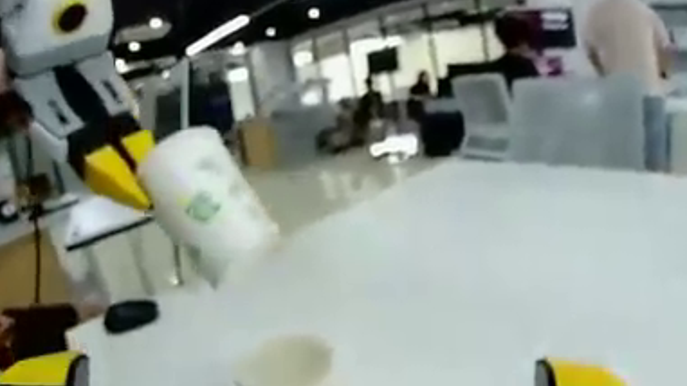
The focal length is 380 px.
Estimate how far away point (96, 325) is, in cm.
55.3
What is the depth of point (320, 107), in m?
5.68
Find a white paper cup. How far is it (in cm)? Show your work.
Location: (206, 204)
Opposite edges: (165, 228), (244, 178)
Size in pixels = √((244 − 165)² + (228 − 178)²) = 93 px
True size ≈ 5.7 cm
Distance from the camera = focal length × true size ÷ size in pixels = 380 × 5.7 ÷ 93 = 23.3 cm
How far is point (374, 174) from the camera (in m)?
4.60
